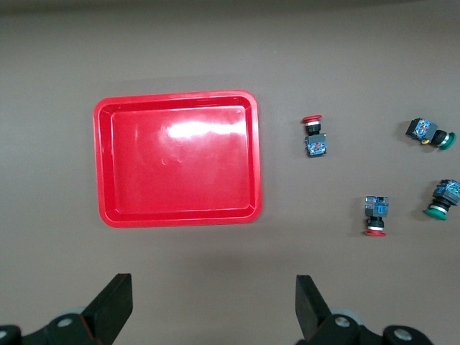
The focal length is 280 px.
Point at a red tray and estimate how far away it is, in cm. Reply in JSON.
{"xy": [177, 156], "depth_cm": 58.0}
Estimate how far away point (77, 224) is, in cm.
59.4
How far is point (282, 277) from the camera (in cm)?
58.1
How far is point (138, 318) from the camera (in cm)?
59.6
